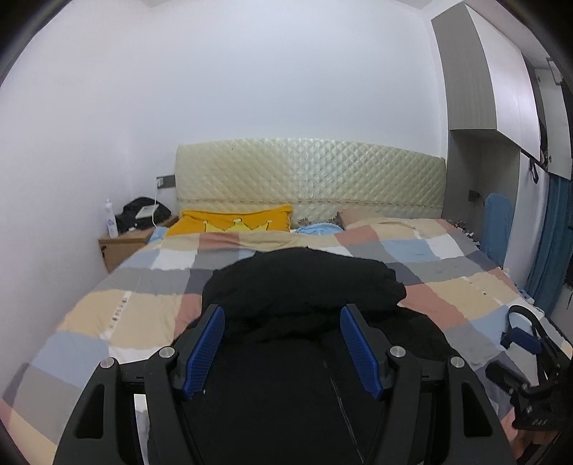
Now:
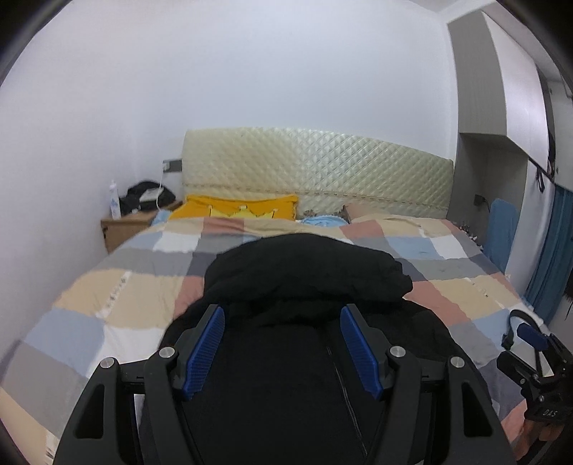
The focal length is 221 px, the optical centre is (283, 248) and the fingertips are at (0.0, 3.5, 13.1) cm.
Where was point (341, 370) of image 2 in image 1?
[337, 381]
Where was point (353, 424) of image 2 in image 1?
[348, 431]
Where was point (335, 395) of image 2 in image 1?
[333, 399]
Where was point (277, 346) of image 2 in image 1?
[274, 360]
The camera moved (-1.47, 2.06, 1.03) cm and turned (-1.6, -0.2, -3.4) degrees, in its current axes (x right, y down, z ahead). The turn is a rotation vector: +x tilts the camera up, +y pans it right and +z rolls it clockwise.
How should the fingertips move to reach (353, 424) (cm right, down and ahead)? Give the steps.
In image 1: (348, 431)
Lens distortion: too large to triangulate
Estimated depth: about 21.2 cm
Right of the camera: about 9.3 cm
Down from the camera: about 23.4 cm
Offset = (right, down, depth) - fingertips = (9.3, 23.4, 21.2) - (0.0, 3.5, 13.1) = (9.3, 19.9, 8.1) cm
Is that point where the fingertips would close? no
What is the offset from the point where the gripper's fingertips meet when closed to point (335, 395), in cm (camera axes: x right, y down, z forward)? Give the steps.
In image 1: (333, 399)
Lens distortion: too large to triangulate
Estimated depth: about 25.5 cm
Right of the camera: about 7.4 cm
Down from the camera: about 20.8 cm
Offset = (right, down, depth) - fingertips = (7.4, 20.8, 25.5) - (0.0, 3.5, 13.1) = (7.4, 17.3, 12.4) cm
Is that point where the fingertips would close? no
